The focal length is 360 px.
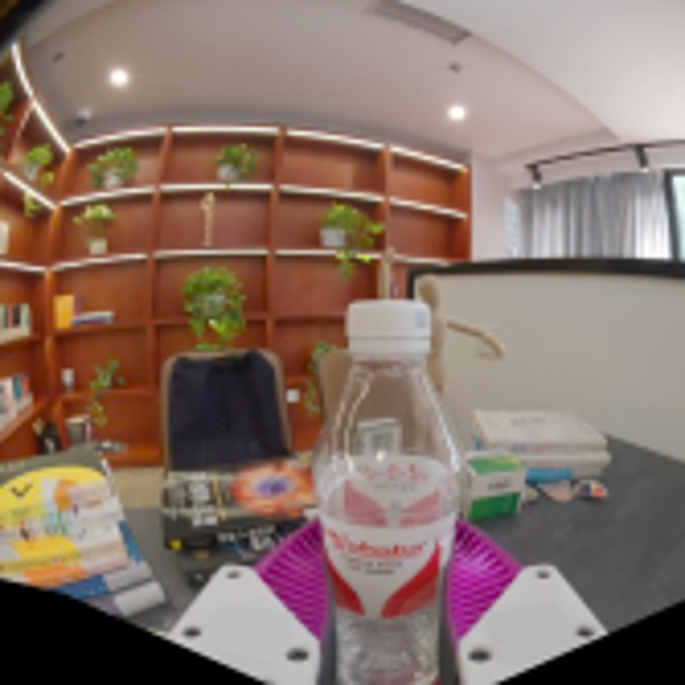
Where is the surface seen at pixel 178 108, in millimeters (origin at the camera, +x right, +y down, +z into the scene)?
(-1141, -1573, 1795)

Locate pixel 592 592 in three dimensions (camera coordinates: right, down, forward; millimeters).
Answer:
(261, 265, 236)

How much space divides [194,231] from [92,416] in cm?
141.3

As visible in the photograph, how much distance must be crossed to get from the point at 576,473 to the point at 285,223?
2.302 meters

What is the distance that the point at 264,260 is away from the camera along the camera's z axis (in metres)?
2.365

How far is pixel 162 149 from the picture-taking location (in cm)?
187.8

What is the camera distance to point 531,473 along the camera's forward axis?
49.6 cm

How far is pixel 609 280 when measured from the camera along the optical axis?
0.668 meters

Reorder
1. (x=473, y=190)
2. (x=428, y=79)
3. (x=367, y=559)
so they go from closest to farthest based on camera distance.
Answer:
(x=367, y=559) < (x=428, y=79) < (x=473, y=190)

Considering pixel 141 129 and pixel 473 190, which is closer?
pixel 141 129

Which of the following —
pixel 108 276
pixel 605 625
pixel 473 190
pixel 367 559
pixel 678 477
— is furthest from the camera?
pixel 473 190

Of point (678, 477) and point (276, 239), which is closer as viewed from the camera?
point (678, 477)

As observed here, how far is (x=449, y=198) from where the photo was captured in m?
2.851

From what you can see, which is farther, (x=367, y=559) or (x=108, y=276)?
(x=108, y=276)

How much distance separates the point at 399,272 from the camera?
2670mm

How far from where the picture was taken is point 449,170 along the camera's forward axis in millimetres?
2757

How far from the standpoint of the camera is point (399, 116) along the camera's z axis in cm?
218.9

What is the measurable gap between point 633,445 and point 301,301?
2177 mm

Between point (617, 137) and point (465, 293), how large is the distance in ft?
6.521

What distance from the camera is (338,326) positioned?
8.570 ft

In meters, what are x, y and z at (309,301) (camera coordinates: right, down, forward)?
(-0.232, -0.289, 2.499)

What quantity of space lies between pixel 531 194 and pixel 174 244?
304.4cm

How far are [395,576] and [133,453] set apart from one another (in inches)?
97.34
